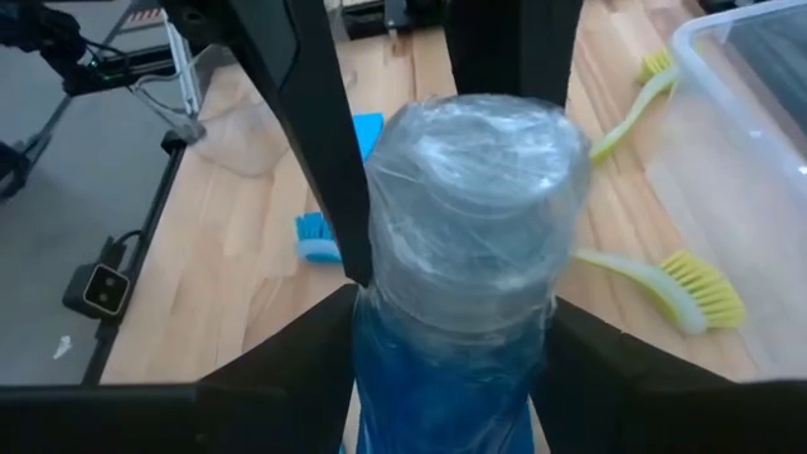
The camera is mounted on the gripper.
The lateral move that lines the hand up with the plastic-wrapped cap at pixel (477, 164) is 0.3 cm right.
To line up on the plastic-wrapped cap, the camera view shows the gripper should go up.
